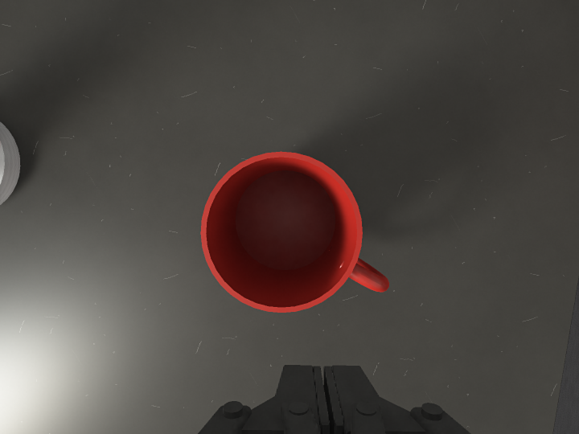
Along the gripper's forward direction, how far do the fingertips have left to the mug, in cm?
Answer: Looking down the gripper's axis, the fingertips are behind the mug by 20.1 cm.
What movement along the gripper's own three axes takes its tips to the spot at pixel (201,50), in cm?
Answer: The fingertips will meet the spot at pixel (201,50) after a gripper-frame move of 8.4 cm left, 17.6 cm up and 20.8 cm forward.
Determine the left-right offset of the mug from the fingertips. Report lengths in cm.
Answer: To be in line with the mug, the fingertips should slide 1.4 cm left.
